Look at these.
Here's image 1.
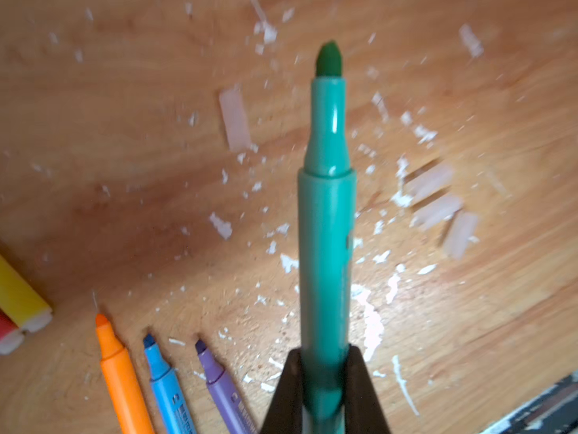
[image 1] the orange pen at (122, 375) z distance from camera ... 18.7 cm.
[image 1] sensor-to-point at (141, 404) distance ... 19.0 cm.
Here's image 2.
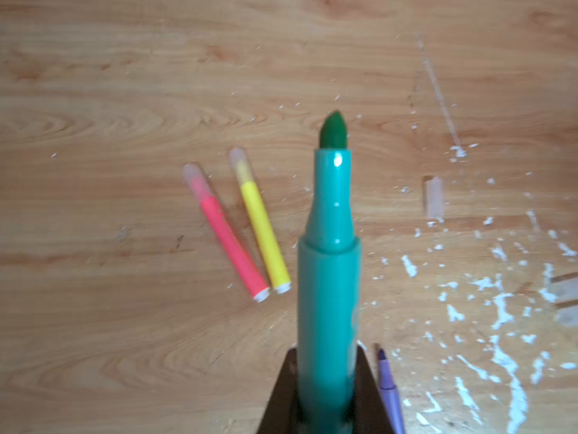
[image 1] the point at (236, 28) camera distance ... 20.3 cm.
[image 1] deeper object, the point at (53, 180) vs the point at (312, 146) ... The point at (53, 180).
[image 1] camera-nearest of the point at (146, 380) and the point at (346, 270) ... The point at (346, 270).
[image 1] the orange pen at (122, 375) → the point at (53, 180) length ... 12.8 cm.
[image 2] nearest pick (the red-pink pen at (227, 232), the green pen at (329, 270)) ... The green pen.
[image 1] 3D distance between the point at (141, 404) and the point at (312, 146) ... 21.0 cm.
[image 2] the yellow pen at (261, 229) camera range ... 24.3 cm.
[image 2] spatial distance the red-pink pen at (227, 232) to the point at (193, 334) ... 8.1 cm.
